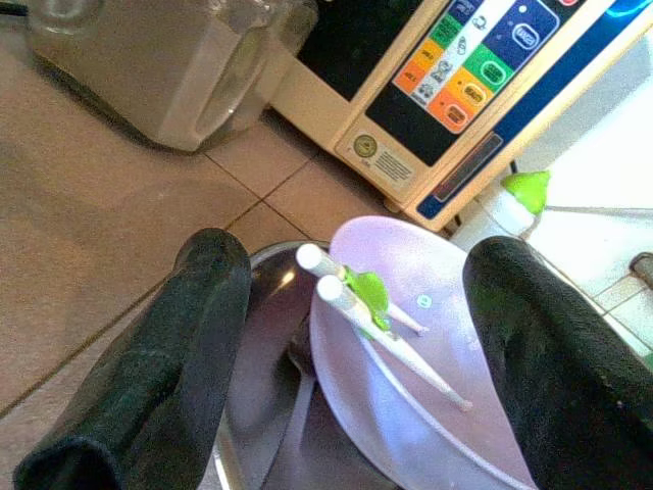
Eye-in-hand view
which one is more distant point (293, 119) or point (64, 261) Answer: point (293, 119)
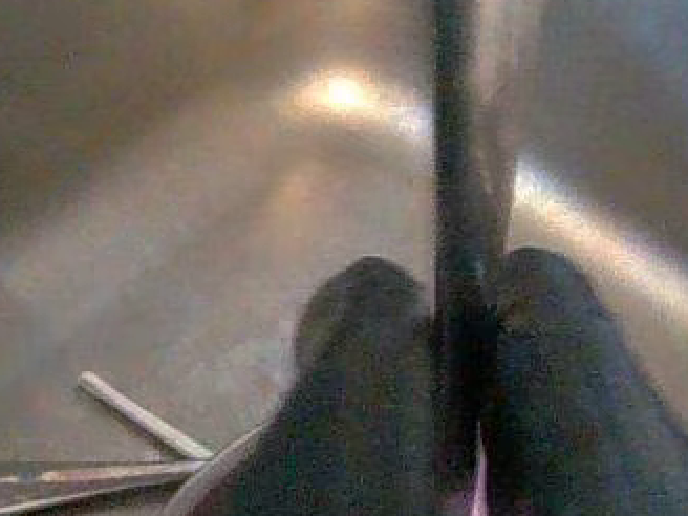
which one is more distant point (55, 68) or point (418, 401) Answer: point (55, 68)
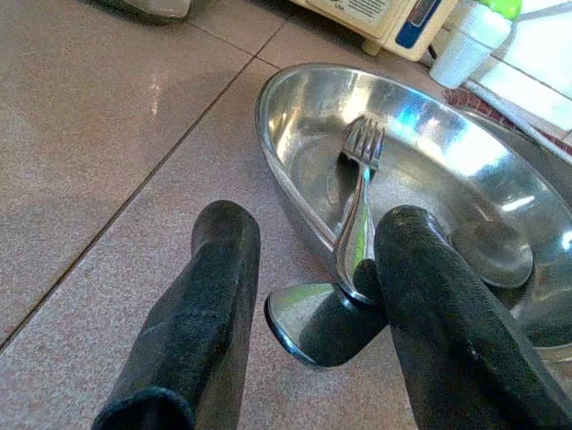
which one is more distant point (519, 349) or point (391, 115) Answer: point (391, 115)
